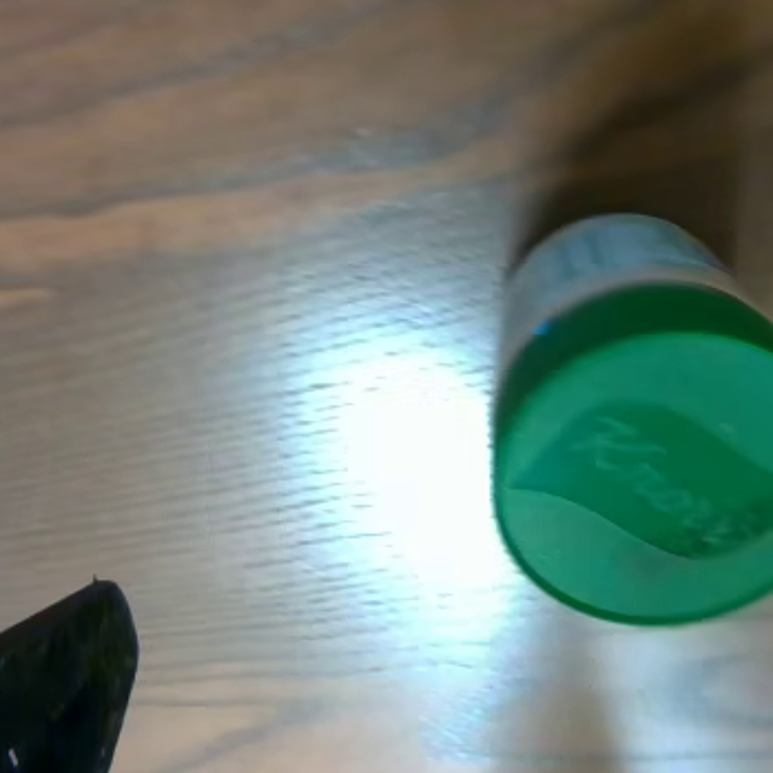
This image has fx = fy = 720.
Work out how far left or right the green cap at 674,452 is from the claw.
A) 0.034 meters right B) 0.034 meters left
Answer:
A
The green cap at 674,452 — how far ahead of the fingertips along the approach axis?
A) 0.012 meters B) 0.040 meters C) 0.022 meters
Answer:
B
